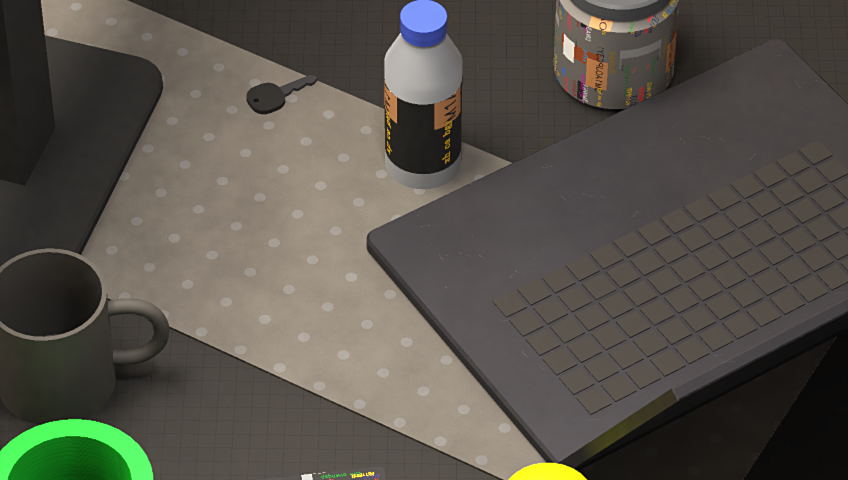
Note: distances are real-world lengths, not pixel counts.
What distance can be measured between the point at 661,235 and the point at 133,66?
389mm

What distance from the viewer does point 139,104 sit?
232.3 cm

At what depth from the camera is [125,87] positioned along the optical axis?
91.87 inches

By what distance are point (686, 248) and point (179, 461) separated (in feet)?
1.197

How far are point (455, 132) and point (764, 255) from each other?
219 millimetres

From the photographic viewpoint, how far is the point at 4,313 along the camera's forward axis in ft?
7.067

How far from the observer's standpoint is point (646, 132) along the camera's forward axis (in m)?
2.304

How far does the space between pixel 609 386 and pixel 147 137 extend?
1.248 feet

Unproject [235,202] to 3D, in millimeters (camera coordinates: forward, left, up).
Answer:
(2277, 126, 25)

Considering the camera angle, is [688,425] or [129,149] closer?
[688,425]

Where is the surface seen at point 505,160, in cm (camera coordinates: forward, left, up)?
(230.3, -5.5, 5.4)

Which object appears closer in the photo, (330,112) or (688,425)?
(688,425)

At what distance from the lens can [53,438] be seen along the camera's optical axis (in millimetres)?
2086

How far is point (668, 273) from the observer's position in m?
2.219

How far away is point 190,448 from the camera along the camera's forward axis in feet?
7.026

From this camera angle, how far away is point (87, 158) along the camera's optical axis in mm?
2289
